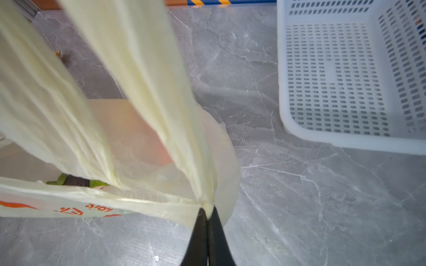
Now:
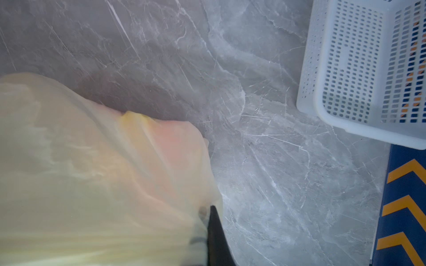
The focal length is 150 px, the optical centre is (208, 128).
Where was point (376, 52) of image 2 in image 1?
[370, 58]
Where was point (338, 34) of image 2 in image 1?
[316, 51]
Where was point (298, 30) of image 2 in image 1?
[271, 58]
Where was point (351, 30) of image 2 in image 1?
[331, 45]
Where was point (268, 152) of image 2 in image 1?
[260, 186]
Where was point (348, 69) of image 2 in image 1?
[339, 81]
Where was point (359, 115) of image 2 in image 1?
[374, 128]
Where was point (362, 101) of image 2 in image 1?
[372, 111]
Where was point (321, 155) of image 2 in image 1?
[336, 186]
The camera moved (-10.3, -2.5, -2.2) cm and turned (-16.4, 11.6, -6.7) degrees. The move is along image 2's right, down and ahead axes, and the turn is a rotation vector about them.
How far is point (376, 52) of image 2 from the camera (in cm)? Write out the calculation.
Same point in image 1: (370, 58)
Lens distortion: small, but non-square pixels can throw off triangulation
Depth by eye ≈ 35.2 cm
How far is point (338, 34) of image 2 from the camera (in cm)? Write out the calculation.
Same point in image 1: (316, 51)
Lens distortion: small, but non-square pixels can throw off triangulation
Depth by eye ≈ 34.6 cm
